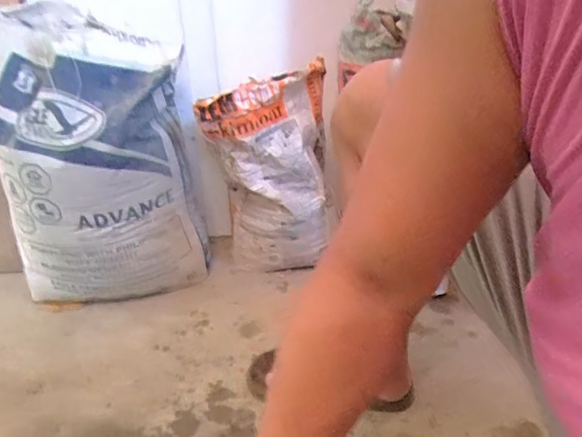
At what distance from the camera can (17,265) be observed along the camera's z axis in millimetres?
1001

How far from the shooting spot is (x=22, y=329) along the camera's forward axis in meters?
0.848

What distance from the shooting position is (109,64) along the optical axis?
74.8 centimetres

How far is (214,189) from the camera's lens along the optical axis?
3.460 ft

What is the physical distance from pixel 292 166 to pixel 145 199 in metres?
0.287

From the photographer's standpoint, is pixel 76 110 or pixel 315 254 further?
pixel 315 254

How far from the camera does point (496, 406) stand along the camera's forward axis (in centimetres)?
69.6

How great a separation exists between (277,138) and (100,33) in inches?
14.00

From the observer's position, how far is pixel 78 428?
0.681 m

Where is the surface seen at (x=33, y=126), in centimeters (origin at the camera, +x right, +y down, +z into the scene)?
(-41.8, -15.0, 70.5)

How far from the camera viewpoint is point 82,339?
0.830 meters

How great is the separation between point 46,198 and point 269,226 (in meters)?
0.409

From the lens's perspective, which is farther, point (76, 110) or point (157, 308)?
point (157, 308)

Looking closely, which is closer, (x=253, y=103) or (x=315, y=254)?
(x=253, y=103)

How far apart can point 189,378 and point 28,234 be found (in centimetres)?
40.0

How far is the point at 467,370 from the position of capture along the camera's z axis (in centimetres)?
74.8

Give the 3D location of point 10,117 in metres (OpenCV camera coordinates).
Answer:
(-0.484, -0.175, 0.748)

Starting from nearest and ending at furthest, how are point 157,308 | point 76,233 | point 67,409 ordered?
1. point 67,409
2. point 76,233
3. point 157,308

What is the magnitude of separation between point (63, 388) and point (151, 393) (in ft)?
0.513

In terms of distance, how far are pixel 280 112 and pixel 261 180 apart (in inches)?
5.25

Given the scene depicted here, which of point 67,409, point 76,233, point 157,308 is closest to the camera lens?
point 67,409

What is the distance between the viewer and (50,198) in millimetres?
747

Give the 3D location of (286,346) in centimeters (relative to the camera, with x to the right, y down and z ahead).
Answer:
(-0.4, 10.4, 35.3)
